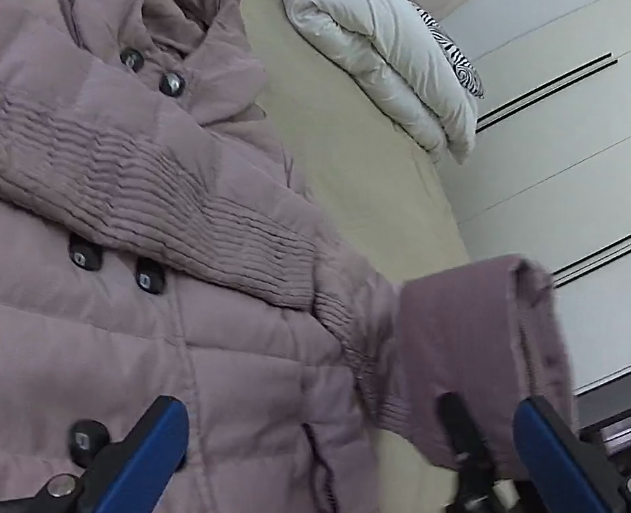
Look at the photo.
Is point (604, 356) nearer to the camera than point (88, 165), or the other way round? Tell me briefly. That would be point (88, 165).
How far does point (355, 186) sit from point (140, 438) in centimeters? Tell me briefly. I'd say 63.1 centimeters.
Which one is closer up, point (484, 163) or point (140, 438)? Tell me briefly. That would be point (140, 438).
